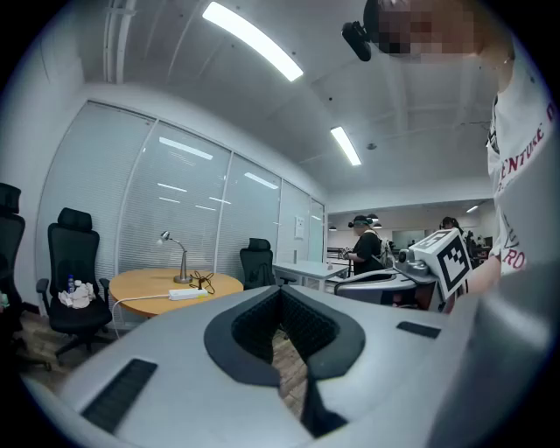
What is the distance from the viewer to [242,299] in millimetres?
79

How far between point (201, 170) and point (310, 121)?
223.7 centimetres

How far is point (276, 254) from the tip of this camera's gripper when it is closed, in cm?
220.3

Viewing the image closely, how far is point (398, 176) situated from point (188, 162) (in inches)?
190.84

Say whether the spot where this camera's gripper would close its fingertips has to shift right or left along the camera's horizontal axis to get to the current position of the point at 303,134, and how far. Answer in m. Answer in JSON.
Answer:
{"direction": "right", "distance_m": 0.524}

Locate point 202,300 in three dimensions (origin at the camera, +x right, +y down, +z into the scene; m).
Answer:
(-0.432, 0.444, 0.620)

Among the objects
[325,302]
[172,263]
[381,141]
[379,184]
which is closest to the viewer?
[325,302]

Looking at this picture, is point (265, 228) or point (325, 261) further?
point (325, 261)

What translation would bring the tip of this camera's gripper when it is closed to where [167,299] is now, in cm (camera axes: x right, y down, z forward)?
(-60.1, 36.0, 40.6)

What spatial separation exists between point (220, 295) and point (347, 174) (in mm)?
4057

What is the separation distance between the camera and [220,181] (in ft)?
5.291

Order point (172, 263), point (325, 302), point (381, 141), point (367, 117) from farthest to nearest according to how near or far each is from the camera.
point (381, 141), point (367, 117), point (172, 263), point (325, 302)

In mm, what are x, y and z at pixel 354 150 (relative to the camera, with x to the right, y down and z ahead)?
(1393, -1313, 2057)

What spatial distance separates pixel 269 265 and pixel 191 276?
96.1cm

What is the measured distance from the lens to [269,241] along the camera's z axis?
2174 mm

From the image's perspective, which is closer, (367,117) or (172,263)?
(172,263)

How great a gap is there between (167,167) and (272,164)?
171.9 centimetres

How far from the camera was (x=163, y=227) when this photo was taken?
110.7 cm

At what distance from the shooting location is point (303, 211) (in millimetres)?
2990

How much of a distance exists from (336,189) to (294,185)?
75.50 inches

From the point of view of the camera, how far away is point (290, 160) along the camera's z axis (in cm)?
280.7

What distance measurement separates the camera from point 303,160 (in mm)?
3110

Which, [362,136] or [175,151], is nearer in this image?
[175,151]

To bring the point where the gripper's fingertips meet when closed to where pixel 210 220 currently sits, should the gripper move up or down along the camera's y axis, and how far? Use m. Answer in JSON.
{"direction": "up", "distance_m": 0.080}

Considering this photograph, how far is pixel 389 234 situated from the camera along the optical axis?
15.039 ft

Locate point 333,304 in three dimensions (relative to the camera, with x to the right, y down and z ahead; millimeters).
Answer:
(32, 48, 66)

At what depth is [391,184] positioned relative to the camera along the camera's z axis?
2.946 m
